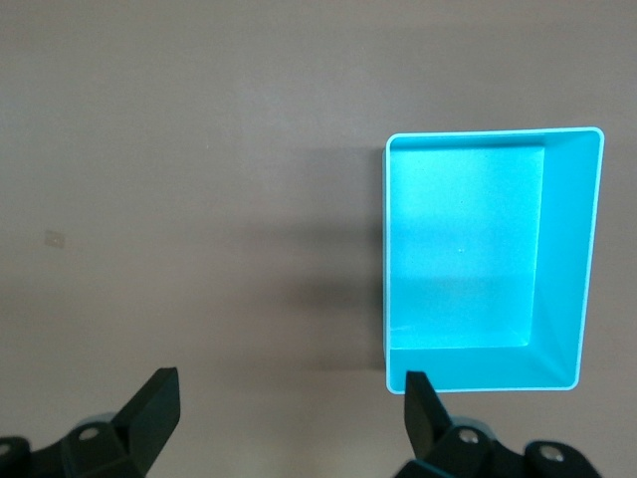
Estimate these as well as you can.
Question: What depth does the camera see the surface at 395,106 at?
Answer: 51.1 centimeters

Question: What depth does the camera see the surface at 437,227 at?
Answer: 54.3 centimeters

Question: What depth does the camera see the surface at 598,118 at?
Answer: 50.6 centimeters

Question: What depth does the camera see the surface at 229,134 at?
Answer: 52.4 centimeters

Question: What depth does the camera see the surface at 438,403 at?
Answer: 12.2 centimeters

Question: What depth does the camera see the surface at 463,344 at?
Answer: 57.7 centimeters

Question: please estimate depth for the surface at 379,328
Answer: 57.4 centimeters

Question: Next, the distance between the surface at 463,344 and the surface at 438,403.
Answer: 49.8 centimeters

